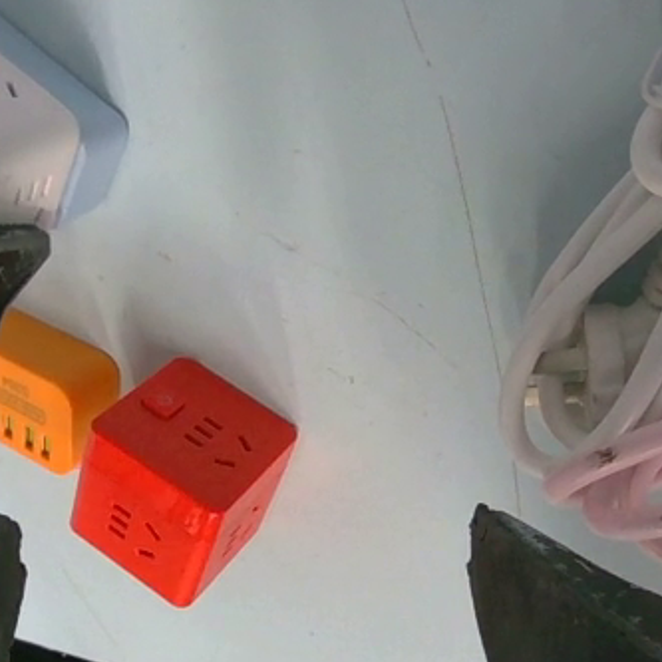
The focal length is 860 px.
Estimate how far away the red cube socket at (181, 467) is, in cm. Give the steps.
Actual size ≈ 8.1 cm
Edges: (115, 560), (239, 389)
Apparent size = sqrt((239 - 115)^2 + (560 - 389)^2) = 211 px
Distance from the camera = focal length * actual size / apparent size = 860 * 8.1 / 211 = 33.0 cm
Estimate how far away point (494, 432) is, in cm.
28.5
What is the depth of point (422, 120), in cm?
24.6
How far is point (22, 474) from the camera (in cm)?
45.1
